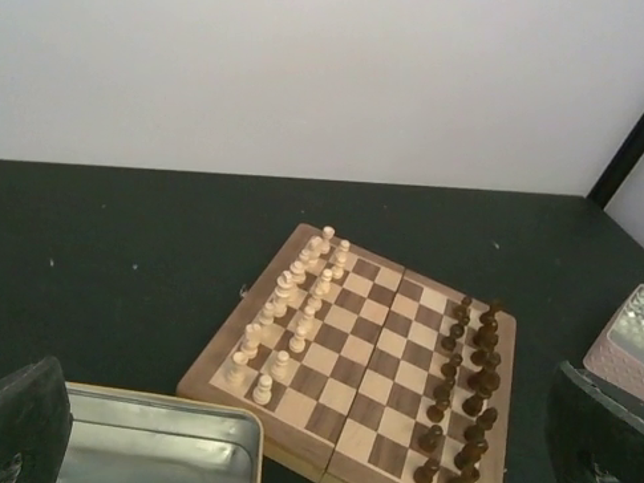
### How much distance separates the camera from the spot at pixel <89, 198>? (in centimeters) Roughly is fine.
~64 cm

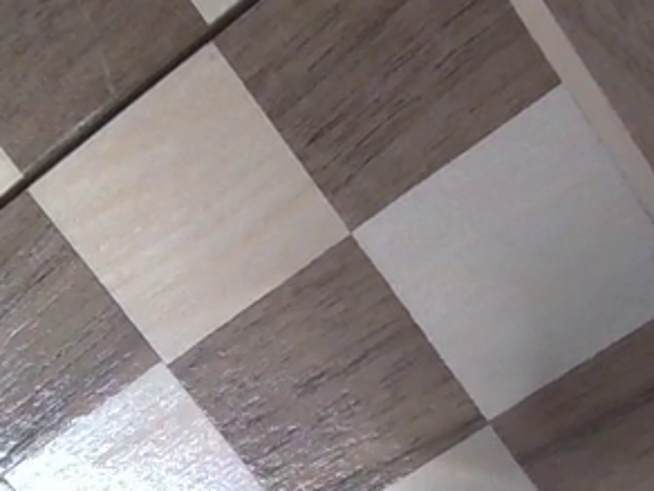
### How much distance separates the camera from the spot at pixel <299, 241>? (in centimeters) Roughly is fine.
~11 cm

